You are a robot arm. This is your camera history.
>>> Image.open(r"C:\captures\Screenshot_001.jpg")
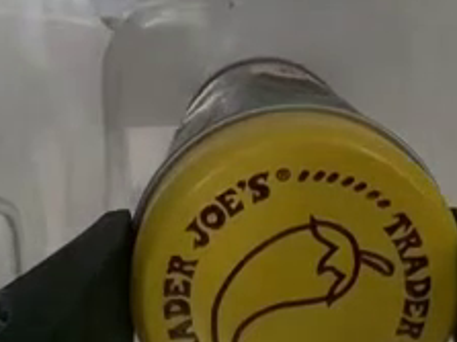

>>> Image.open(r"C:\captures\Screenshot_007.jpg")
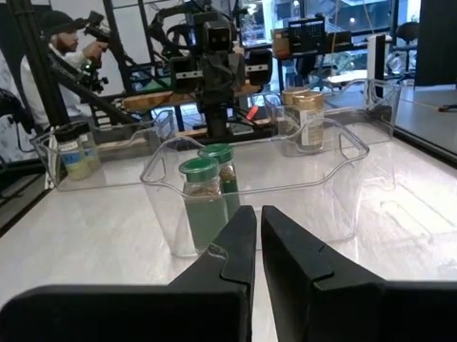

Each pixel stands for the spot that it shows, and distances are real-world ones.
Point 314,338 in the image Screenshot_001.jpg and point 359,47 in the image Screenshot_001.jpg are 0.126 m apart.
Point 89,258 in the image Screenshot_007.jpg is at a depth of 0.400 m.
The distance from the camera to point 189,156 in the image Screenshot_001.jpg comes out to 0.093 m.
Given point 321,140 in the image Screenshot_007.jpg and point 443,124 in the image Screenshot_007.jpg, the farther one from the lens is point 443,124 in the image Screenshot_007.jpg.
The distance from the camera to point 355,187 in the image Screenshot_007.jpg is 0.327 m.
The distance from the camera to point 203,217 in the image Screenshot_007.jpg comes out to 0.342 m.
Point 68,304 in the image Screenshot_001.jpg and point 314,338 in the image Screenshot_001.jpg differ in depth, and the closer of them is point 68,304 in the image Screenshot_001.jpg.
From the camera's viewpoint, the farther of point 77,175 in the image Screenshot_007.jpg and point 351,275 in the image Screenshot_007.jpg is point 77,175 in the image Screenshot_007.jpg.
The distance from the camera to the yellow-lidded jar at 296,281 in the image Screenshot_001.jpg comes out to 0.094 m.
